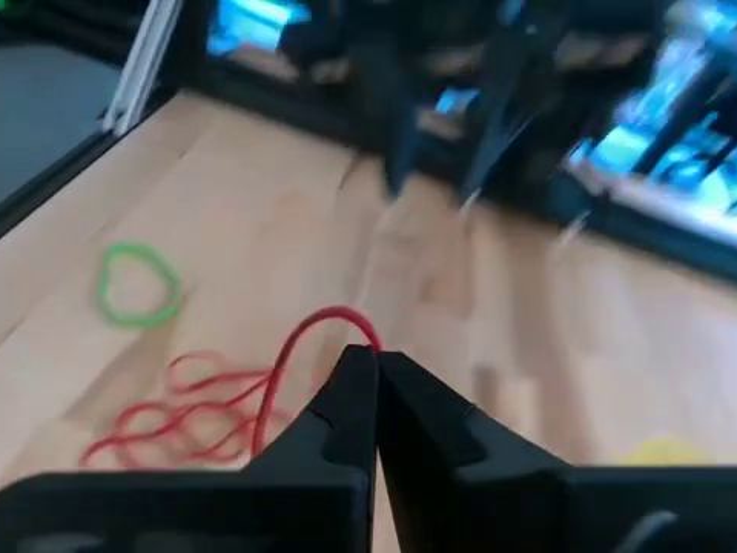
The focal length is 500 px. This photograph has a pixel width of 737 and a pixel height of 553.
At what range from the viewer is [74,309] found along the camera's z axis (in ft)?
0.908

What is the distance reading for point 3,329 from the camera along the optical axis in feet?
0.831

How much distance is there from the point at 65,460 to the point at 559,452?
0.277 meters

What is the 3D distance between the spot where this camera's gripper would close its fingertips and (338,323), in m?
0.227

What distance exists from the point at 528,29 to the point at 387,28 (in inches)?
2.68

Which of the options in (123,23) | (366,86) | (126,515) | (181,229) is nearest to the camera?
(126,515)

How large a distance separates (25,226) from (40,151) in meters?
0.087

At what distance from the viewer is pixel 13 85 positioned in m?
1.627

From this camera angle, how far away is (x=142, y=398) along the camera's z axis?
25.2cm

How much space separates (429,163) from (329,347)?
266mm

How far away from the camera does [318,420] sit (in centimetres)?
7.0

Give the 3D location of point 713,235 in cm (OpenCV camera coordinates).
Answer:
(38.7, -4.6, 58.7)

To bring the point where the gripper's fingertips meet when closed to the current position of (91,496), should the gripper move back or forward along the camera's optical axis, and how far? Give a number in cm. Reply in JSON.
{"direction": "back", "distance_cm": 7.6}

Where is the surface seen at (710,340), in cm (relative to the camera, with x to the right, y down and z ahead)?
(30.3, 5.7, 46.3)

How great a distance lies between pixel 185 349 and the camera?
28.2 centimetres

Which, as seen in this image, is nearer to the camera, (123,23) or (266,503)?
(266,503)

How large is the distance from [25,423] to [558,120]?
18.36 inches

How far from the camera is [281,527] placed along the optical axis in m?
0.035

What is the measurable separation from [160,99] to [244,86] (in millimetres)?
84

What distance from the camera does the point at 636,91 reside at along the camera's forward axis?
250mm

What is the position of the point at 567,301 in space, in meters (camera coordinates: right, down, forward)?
(0.168, 0.022, 0.437)

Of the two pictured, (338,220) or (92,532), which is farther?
(338,220)

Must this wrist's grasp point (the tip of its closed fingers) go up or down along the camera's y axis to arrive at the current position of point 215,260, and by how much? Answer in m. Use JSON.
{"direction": "up", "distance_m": 0.030}

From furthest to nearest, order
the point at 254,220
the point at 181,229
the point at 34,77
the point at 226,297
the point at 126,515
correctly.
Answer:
the point at 34,77
the point at 254,220
the point at 181,229
the point at 226,297
the point at 126,515

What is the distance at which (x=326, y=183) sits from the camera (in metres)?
0.454

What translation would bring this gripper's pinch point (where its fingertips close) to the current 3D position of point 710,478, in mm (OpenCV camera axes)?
(22, -4, -73)

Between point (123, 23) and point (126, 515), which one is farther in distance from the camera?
point (123, 23)
